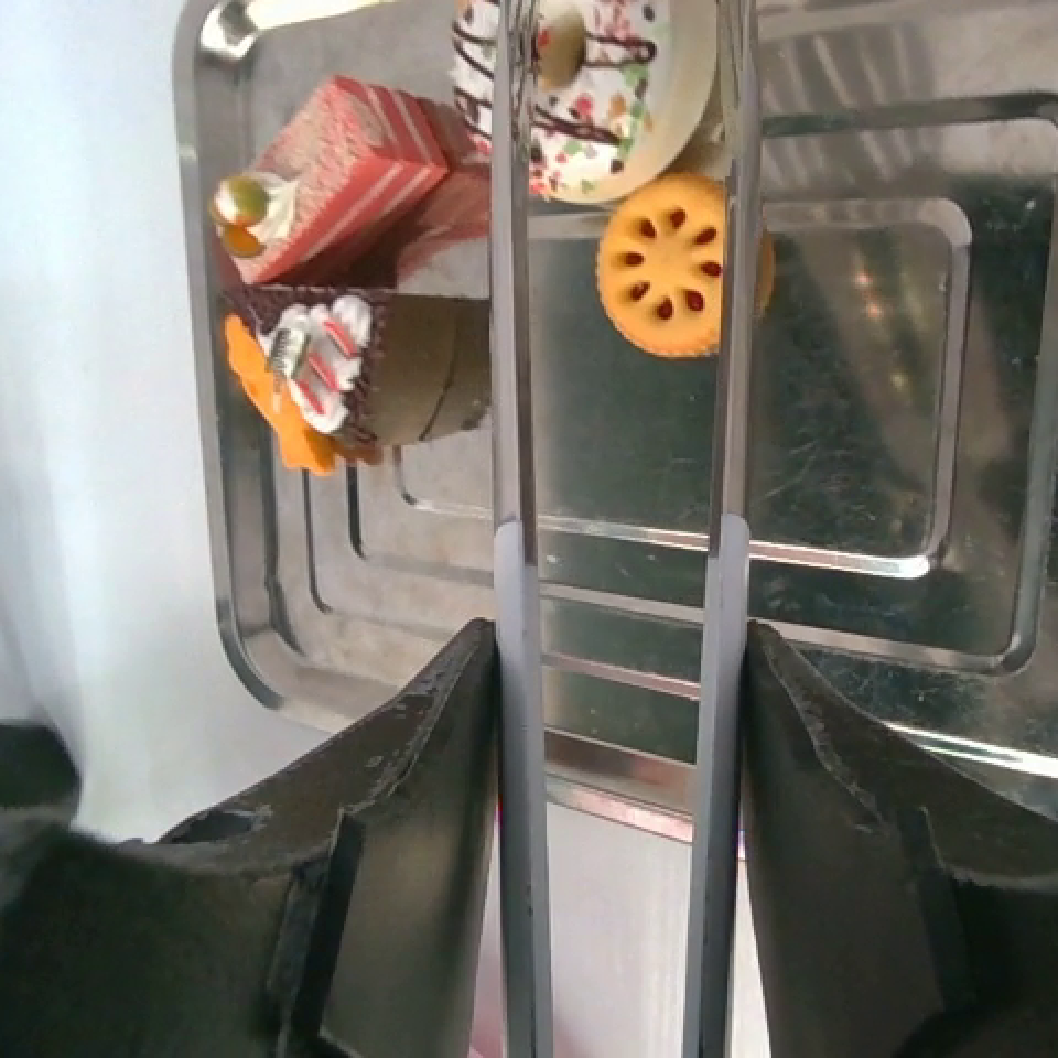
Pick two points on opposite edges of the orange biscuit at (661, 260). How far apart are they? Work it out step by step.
Real size: about 4.5 cm
Opposite edges: (655, 354), (668, 174)
Size in the image = sqrt((668 - 655)^2 + (354 - 174)^2) = 180 px
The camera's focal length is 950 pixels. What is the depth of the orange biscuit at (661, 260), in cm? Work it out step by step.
Depth = focal length * real size / size in the image = 950 * 4.5 / 180 = 23.8 cm
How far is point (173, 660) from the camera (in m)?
0.400
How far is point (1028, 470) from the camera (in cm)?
21.8
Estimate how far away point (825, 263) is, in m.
0.233
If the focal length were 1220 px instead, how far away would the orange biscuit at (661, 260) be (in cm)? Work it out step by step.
Depth = focal length * real size / size in the image = 1220 * 4.5 / 180 = 30.5 cm
